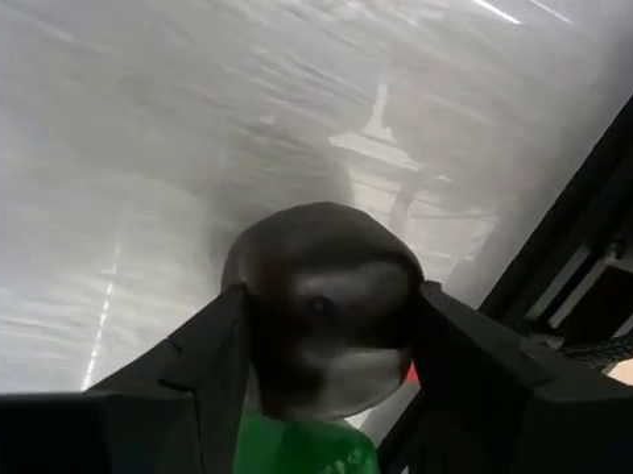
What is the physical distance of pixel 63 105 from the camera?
4.01 inches

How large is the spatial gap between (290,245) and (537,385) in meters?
0.06

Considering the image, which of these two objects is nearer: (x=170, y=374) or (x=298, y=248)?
(x=170, y=374)

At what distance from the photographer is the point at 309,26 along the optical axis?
10.5 centimetres

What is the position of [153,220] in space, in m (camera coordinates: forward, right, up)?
(0.123, -0.047, 0.005)

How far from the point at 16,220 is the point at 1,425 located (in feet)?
0.33

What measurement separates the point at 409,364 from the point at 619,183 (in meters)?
0.09

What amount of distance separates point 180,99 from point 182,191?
2.6cm

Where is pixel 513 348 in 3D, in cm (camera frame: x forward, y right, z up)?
(7.3, 3.3, -1.9)

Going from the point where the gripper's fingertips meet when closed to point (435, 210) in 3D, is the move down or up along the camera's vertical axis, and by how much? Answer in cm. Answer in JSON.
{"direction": "up", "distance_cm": 2.7}

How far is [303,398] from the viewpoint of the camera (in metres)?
0.10

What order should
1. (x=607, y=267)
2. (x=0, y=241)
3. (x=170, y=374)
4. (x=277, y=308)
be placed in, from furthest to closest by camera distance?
(x=607, y=267)
(x=0, y=241)
(x=277, y=308)
(x=170, y=374)

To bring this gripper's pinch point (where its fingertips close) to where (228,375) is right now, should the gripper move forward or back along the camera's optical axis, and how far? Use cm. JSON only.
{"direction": "back", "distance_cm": 3.3}

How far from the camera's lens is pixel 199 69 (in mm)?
104

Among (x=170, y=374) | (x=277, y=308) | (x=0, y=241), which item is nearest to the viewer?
(x=170, y=374)

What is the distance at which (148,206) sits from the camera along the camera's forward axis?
120 millimetres

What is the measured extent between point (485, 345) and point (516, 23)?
0.292ft

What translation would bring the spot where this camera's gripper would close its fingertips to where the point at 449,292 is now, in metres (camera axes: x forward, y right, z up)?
(0.053, 0.043, -0.003)

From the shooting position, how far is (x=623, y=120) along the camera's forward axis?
0.448 feet

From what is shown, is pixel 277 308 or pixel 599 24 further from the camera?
pixel 599 24

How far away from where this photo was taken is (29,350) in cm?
13.7

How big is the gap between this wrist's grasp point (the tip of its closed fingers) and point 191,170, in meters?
0.06

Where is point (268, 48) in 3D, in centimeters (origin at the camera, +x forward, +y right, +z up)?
(10.5, -1.2, 4.7)

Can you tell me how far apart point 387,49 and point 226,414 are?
9.4cm

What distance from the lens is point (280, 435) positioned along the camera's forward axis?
5.10 inches

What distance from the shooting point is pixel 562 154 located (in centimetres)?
14.0
